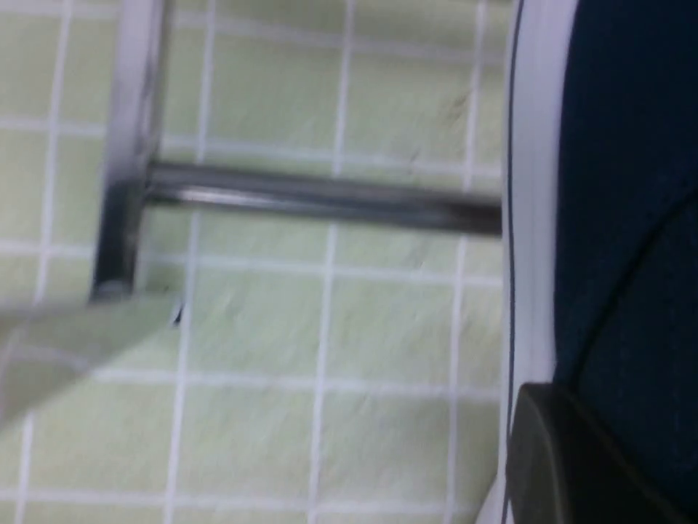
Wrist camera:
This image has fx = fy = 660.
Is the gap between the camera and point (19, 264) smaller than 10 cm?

No.

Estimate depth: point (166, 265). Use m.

0.23 m.

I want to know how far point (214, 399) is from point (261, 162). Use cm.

9 cm.

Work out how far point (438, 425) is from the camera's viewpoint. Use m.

0.24 m.

